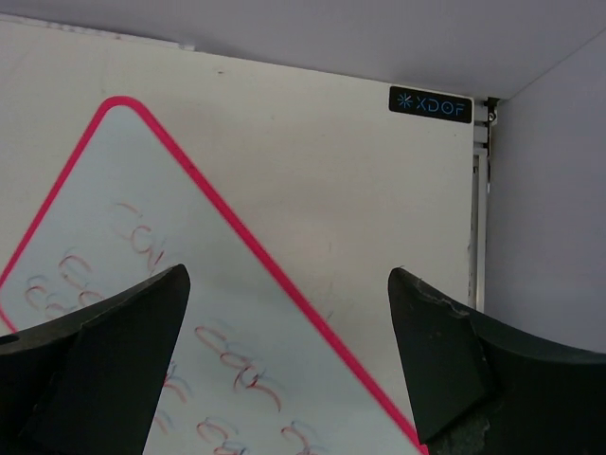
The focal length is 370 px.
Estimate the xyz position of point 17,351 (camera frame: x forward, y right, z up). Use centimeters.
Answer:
(6.5, -5.1, -2.1)

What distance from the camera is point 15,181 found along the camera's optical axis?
0.394m

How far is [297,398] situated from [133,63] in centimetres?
40.3

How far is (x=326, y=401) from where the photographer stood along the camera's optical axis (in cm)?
24.5

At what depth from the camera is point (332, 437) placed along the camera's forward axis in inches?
9.89

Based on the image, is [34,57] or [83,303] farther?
[34,57]

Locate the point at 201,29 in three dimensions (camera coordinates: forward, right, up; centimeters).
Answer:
(41.2, -11.4, 22.7)

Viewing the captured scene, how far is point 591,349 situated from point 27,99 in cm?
62.3

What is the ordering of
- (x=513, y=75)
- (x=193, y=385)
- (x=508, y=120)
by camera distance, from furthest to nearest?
1. (x=508, y=120)
2. (x=513, y=75)
3. (x=193, y=385)

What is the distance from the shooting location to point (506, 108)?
0.485 meters

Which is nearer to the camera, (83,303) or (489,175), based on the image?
(83,303)

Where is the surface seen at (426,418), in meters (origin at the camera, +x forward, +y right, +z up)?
(0.107, 0.036, -0.054)

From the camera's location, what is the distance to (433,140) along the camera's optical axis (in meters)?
0.463

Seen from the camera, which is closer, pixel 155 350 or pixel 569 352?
pixel 569 352

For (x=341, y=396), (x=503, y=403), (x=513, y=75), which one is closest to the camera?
(x=503, y=403)

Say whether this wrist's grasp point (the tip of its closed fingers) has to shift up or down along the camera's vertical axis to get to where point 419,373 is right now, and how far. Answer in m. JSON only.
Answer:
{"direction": "down", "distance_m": 0.026}

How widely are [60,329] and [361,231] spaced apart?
37.4 centimetres

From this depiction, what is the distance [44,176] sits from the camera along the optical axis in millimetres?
399

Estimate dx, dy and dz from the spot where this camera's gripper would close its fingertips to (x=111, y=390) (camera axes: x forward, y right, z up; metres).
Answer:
(-0.058, -0.042, -0.023)

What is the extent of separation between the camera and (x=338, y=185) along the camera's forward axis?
1.444ft

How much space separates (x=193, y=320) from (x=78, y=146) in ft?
0.480

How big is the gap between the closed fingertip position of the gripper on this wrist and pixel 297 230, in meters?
0.278

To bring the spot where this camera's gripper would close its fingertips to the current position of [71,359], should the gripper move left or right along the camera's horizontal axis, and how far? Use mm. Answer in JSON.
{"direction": "left", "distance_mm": 42}

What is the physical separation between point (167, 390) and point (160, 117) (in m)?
0.293

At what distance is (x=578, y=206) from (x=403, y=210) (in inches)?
6.79

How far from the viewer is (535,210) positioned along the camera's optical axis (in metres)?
0.415

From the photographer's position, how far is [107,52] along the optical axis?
423 millimetres
